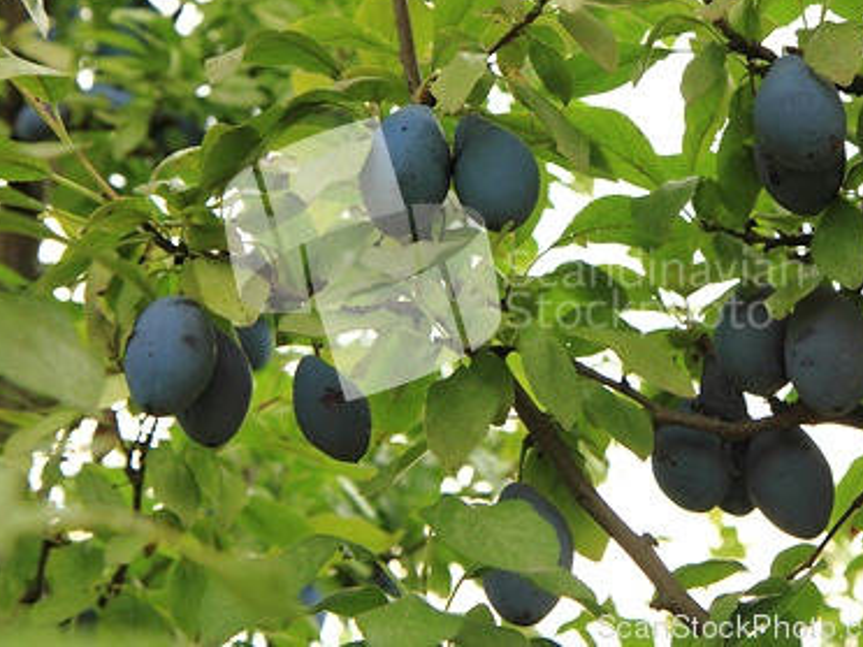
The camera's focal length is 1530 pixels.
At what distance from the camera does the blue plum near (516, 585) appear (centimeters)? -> 54.9 cm
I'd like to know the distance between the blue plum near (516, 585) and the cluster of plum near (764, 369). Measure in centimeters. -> 12.0 cm
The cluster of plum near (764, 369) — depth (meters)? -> 0.561 m
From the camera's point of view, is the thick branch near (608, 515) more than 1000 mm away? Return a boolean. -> false
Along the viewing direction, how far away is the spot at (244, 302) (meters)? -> 0.502 m
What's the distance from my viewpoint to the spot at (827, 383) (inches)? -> 21.0 in
